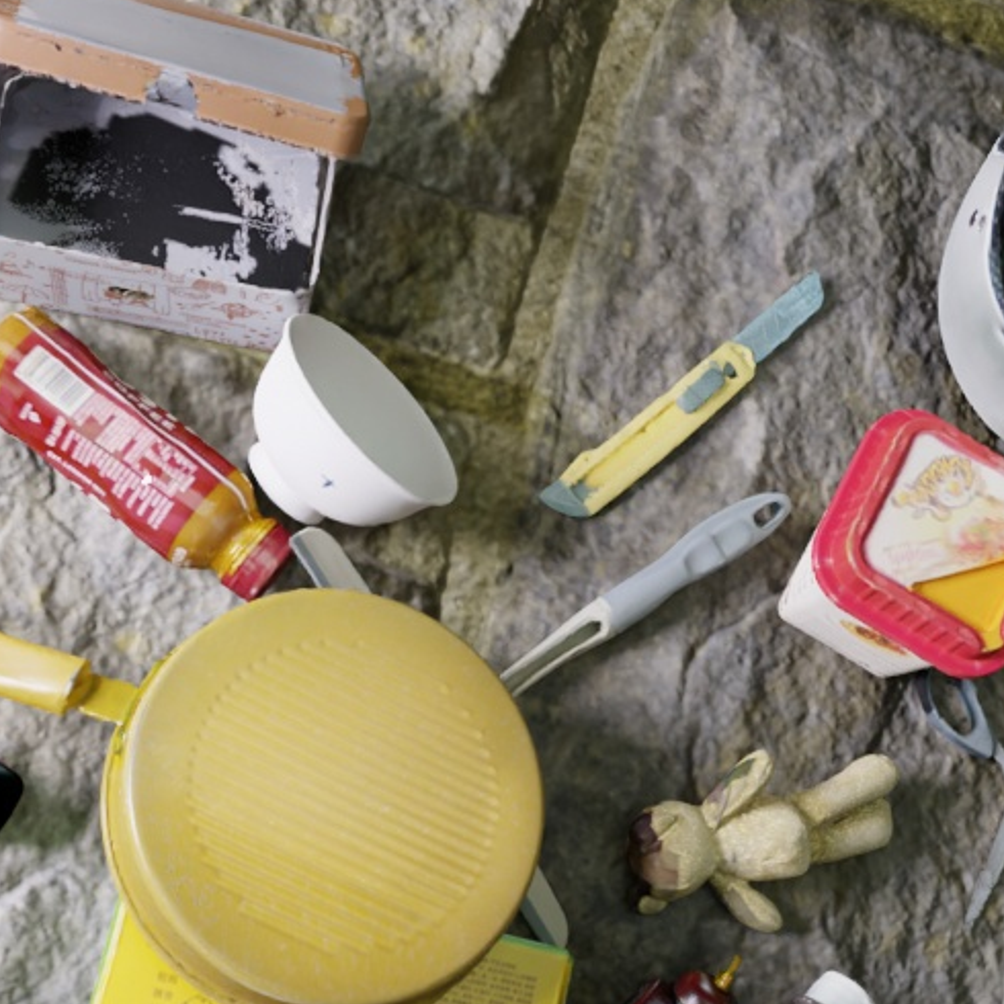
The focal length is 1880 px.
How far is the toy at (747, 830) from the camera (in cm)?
96.0
